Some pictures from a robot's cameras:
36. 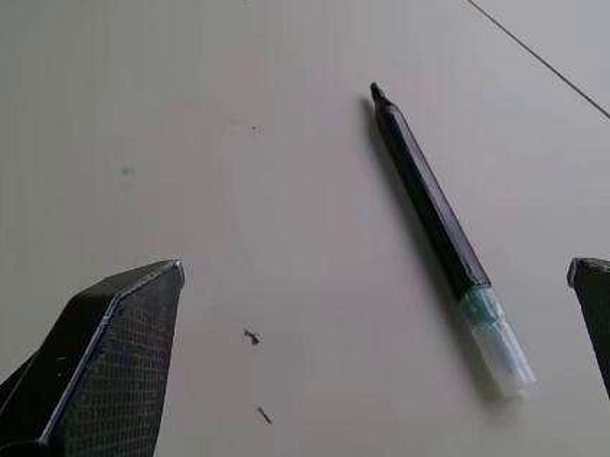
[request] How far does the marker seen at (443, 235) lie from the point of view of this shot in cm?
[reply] roughly 19.0 centimetres
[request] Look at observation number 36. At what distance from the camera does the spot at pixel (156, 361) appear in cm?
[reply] roughly 8.7 centimetres
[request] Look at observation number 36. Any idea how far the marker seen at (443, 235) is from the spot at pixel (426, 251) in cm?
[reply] roughly 0.8 centimetres
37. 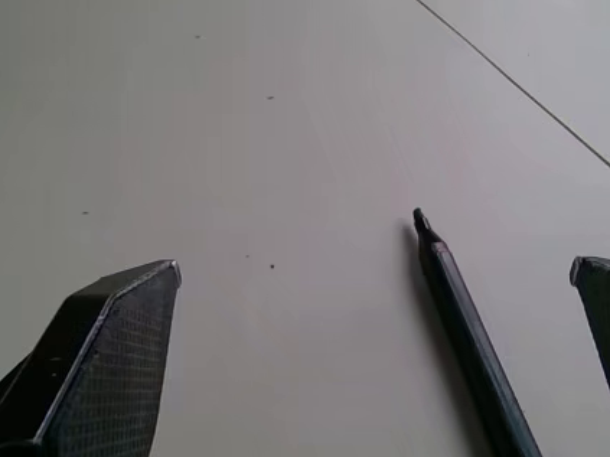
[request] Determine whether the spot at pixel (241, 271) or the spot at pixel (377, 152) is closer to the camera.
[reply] the spot at pixel (241, 271)
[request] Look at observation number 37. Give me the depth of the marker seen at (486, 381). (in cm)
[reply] roughly 15.3 centimetres
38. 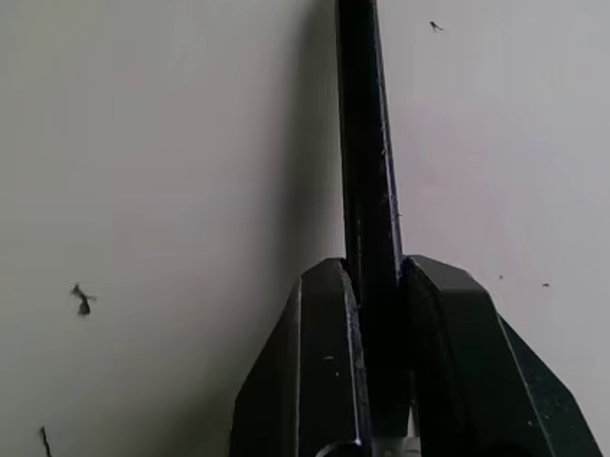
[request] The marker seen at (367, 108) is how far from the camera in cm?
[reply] roughly 10.7 centimetres
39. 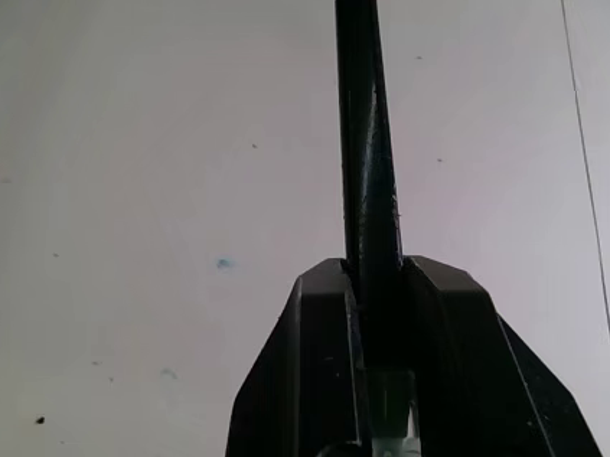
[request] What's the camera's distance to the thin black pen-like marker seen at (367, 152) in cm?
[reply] roughly 9.8 centimetres
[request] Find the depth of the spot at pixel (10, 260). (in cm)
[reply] roughly 14.3 centimetres
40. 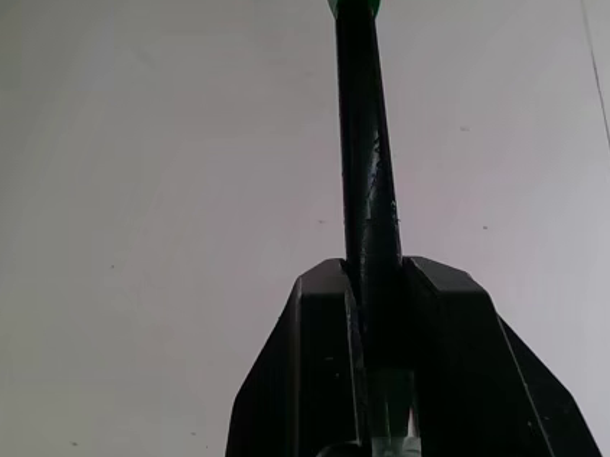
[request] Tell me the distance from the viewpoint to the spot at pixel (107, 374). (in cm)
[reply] roughly 15.3 centimetres
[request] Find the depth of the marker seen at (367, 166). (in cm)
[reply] roughly 10.1 centimetres
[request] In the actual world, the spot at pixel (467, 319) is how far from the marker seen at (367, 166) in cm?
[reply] roughly 3.8 centimetres
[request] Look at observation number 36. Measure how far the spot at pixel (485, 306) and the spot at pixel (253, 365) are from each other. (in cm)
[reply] roughly 7.4 centimetres
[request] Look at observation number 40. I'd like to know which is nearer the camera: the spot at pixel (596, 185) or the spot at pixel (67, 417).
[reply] the spot at pixel (67, 417)
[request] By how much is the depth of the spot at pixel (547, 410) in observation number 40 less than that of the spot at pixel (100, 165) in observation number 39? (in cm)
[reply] 10.6 centimetres
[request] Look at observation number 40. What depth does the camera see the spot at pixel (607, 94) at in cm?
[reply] roughly 43.1 centimetres
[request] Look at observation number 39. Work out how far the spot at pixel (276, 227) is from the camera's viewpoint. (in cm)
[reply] roughly 19.3 centimetres
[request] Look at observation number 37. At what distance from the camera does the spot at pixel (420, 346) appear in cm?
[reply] roughly 16.3 centimetres
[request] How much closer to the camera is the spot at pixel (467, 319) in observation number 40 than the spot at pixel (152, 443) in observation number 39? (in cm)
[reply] 7.0 centimetres
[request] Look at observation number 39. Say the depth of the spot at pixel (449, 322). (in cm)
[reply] roughly 7.1 centimetres
